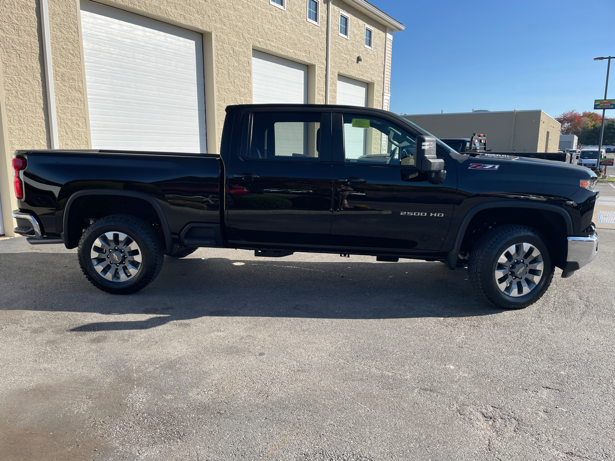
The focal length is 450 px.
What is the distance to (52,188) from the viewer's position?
4770 mm

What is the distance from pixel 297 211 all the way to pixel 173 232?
1.38 metres

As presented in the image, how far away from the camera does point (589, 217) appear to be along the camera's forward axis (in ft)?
14.7

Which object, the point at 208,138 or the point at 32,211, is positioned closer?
the point at 32,211

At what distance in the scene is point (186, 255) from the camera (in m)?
6.32

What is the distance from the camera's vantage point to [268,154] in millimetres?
4758

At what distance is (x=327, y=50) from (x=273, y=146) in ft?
39.3

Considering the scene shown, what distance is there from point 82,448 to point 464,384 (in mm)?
2467

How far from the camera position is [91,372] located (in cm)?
330

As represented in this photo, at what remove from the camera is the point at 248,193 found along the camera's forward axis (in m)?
4.66

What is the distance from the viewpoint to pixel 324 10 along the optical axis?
15.3 metres

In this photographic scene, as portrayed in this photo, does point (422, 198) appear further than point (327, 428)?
Yes

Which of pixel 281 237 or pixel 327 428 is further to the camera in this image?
pixel 281 237

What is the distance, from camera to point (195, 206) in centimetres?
474

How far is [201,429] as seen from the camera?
2635mm

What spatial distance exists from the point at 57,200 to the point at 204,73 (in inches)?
305

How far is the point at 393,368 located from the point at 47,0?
28.3 feet

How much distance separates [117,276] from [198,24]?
8243 millimetres

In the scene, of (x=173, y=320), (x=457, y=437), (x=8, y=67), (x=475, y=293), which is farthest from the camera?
(x=8, y=67)

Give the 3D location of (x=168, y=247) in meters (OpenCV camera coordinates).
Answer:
(-1.52, 0.18, 4.88)

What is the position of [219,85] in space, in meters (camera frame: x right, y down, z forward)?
(-2.29, -3.78, 11.62)

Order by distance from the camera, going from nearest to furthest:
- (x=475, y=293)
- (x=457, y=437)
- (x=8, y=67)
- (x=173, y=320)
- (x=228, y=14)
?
1. (x=457, y=437)
2. (x=173, y=320)
3. (x=475, y=293)
4. (x=8, y=67)
5. (x=228, y=14)

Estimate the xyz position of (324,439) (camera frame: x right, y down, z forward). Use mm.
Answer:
(95, 1193, 2551)
